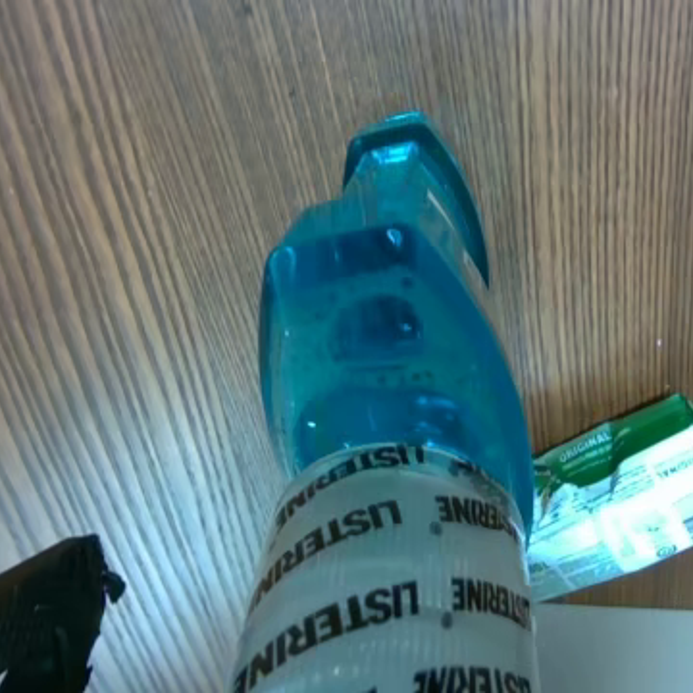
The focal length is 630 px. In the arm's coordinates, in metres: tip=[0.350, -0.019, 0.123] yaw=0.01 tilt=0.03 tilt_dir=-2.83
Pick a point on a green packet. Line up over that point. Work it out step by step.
Green packet: pixel (632, 482)
Spot straight below the gripper: (417, 269)
Offset right in the image ~ 0.075 m
Offset up in the image ~ -0.065 m
Image right, in the arm's axes = (cos(yaw), sin(yaw)) = (cos(0.01), sin(0.01)) = (1.000, 0.010)
Image up, in the arm's axes = (-sin(yaw), cos(yaw)) = (-0.010, 1.000)
Move = offset right * image right + offset up * image up = 0.075 * (1.000, 0.010) + (-0.065) * (-0.010, 1.000) = (0.076, -0.064) m
Goal = tip + move = (0.350, -0.019) + (0.076, -0.064) = (0.426, -0.083) m
Length of the move = sqrt(0.076**2 + (-0.064)**2) = 0.099 m
Lined up already (within 0.02 m)? 0.099 >= 0.02, so no
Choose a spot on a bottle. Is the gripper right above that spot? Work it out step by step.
Bottle: pixel (389, 603)
Spot straight below the gripper: (417, 269)
Offset right in the image ~ 0.000 m
Offset up in the image ~ 0.026 m, ignoring height (the point only appears below the landing spot because of the viewpoint)
Image right, in the arm's axes = (cos(yaw), sin(yaw)) = (cos(0.01), sin(0.01)) = (1.000, 0.010)
Image up, in the arm's axes = (-sin(yaw), cos(yaw)) = (-0.010, 1.000)
Move = offset right * image right + offset up * image up = 0.000 * (1.000, 0.010) + 0.026 * (-0.010, 1.000) = (0.000, 0.026) m
Goal = tip + move = (0.350, -0.019) + (0.000, 0.026) = (0.350, 0.007) m
Length of the move = sqrt(0.000**2 + 0.026**2) = 0.026 m
Lined up (within 0.02 m)? 0.026 >= 0.02, so no
